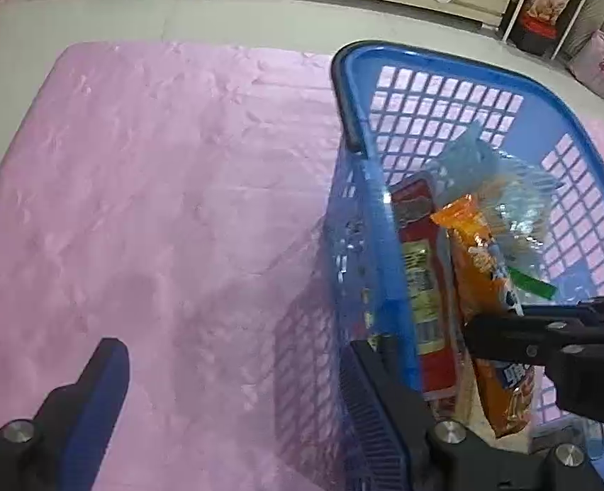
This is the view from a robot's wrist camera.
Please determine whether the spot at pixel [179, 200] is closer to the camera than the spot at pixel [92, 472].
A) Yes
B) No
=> B
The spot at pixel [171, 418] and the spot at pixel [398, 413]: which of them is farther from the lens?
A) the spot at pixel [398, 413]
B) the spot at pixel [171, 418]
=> B
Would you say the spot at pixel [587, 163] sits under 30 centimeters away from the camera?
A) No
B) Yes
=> B
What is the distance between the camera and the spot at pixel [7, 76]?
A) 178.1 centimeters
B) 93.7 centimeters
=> B
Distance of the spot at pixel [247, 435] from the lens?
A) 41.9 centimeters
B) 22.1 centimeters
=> B
